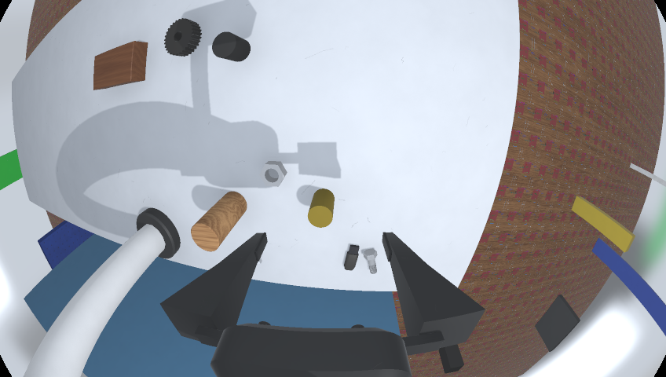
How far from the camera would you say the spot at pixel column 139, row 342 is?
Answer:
Close to 41.3 cm.
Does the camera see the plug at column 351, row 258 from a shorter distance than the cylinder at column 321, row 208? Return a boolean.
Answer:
False
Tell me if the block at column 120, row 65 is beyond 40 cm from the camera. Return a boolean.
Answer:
False
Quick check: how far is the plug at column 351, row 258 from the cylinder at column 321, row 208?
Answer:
Around 10.4 cm, point to point.
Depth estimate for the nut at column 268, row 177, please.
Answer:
Somewhere near 25.8 cm.
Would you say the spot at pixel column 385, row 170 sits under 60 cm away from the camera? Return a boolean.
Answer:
True
